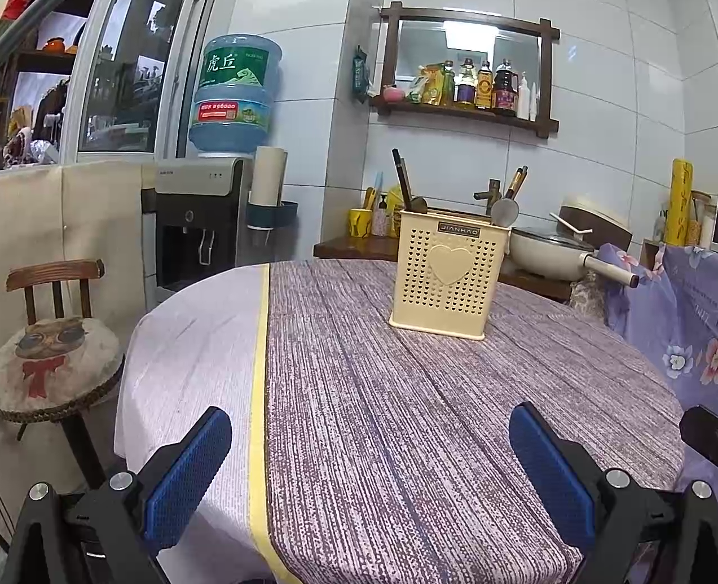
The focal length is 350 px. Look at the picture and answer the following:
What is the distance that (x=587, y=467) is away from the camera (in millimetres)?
64

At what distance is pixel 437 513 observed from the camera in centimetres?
17.5

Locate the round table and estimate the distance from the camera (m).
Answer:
(404, 438), 0.246 m

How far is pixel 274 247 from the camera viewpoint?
115.3 centimetres

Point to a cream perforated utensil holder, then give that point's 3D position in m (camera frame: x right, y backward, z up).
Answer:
(446, 280), at (0.111, -0.432, 0.015)

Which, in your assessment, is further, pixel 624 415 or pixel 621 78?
pixel 621 78

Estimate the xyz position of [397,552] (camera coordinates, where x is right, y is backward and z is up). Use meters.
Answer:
(0.020, -0.146, -0.139)

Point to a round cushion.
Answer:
(51, 365)

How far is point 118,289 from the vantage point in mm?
862

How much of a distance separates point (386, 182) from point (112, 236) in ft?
3.470

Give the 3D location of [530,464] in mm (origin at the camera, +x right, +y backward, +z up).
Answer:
(51, -85, -51)

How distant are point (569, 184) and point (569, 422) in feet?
4.165

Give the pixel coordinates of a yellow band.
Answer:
(258, 410)

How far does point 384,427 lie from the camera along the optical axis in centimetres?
25.8

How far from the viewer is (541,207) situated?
1246 mm

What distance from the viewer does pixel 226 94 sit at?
0.833 m

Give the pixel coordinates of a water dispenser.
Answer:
(201, 224)

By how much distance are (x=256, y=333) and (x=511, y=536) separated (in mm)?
336

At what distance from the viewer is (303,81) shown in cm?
99.6

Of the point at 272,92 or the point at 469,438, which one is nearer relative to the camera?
the point at 469,438

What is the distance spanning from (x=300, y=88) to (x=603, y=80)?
1.267 metres

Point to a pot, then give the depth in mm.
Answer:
(556,258), 859 mm

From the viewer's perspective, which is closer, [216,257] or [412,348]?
[412,348]
